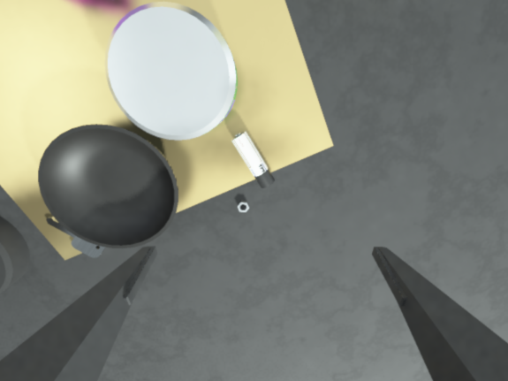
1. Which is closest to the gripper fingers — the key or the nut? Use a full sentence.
From the fingertips, the nearer of the key and the nut is the nut.
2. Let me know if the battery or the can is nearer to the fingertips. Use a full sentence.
When the battery and the can are compared by distance to the fingertips, the closer is the battery.
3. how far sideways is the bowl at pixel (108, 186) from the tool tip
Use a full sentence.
I need to move sideways to line up with the bowl, and the move is 13.6 cm left.
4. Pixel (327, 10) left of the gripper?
no
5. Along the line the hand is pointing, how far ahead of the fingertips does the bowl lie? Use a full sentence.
Projected onto the approach axis, the distance from the fingertips to the bowl comes to 8.9 cm.
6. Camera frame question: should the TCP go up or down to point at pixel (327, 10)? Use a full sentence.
As shown by the wrist cam, the gripper reaches pixel (327, 10) in aim by moving up.
